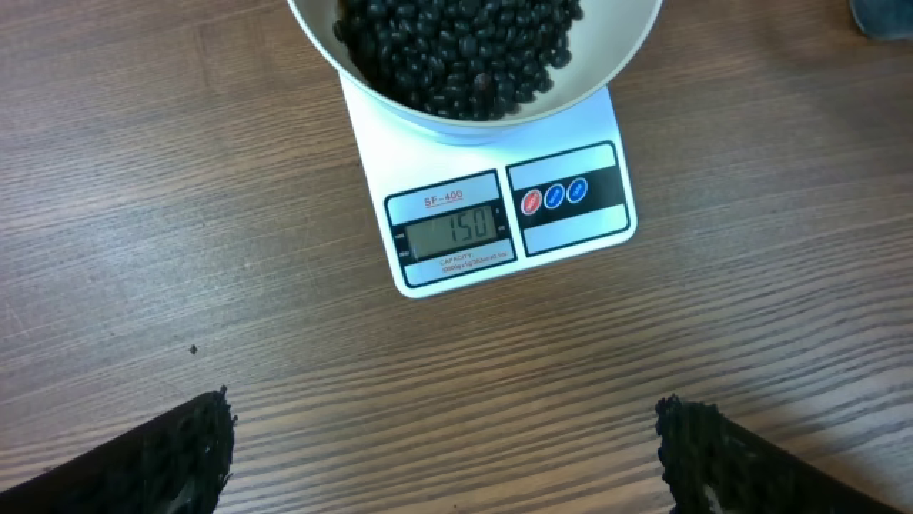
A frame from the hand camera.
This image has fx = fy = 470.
Seen from the wrist camera, the bowl at column 471, row 127 sits off the gripper axis vertically, at 3.6 centimeters up.
The off-center distance of the bowl at column 471, row 127 from the gripper centerline is 0.6 centimeters right.
Right now, the scale at column 572, row 227 is 20.3 centimeters from the gripper tips.
Along the tool axis, the bowl at column 471, row 127 sits beyond the tool tip by 12.5 centimeters.
